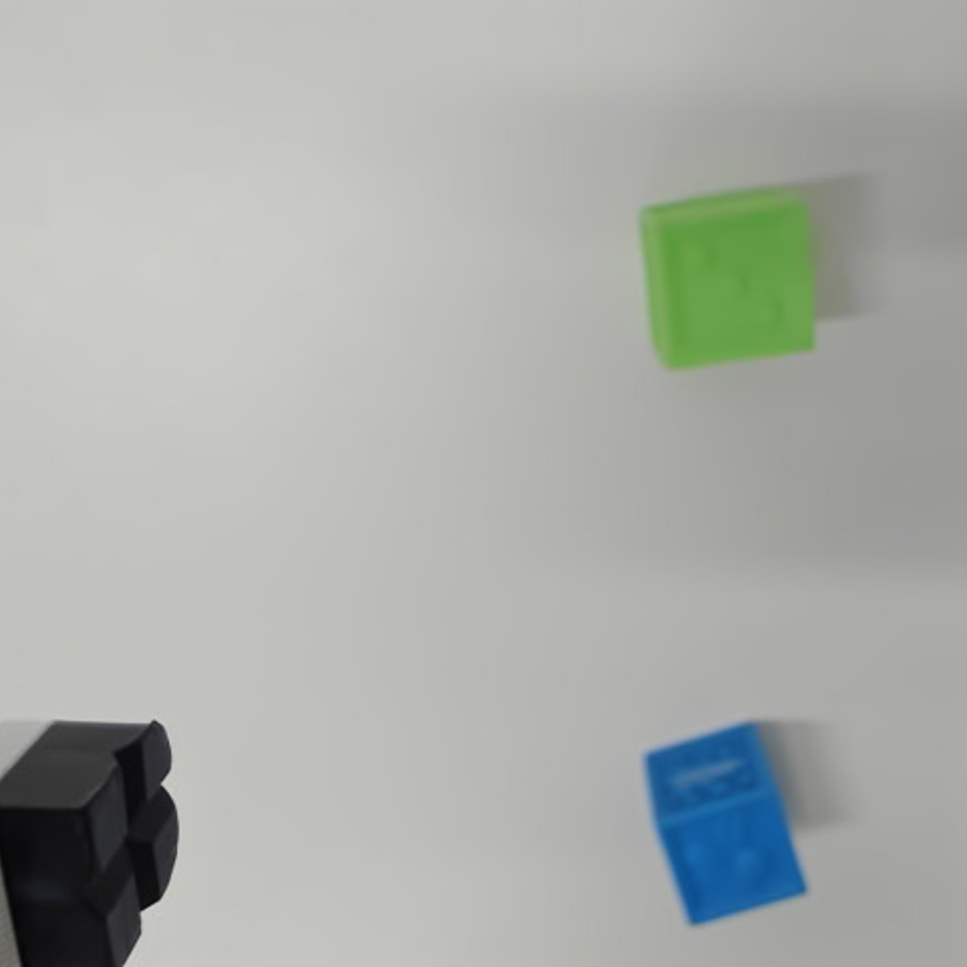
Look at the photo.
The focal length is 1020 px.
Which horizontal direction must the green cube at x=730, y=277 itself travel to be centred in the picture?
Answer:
Left.
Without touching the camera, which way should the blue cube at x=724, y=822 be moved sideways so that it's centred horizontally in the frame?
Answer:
Left.
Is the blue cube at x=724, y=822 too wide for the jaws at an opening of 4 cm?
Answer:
Yes.
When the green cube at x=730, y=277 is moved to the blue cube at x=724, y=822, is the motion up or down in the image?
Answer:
Down.
